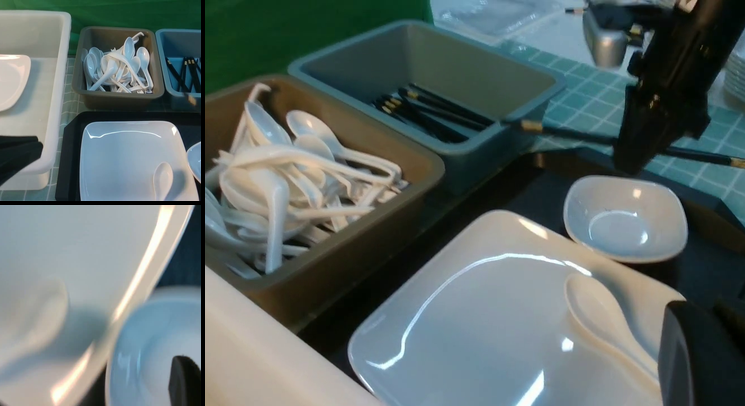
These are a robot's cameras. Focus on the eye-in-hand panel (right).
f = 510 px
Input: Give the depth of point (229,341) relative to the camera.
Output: 30.5 cm
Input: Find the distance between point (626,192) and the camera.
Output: 57.3 cm
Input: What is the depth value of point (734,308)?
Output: 10.5 cm
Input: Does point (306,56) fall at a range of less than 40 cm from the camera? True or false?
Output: false
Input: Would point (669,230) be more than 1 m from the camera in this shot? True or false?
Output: false
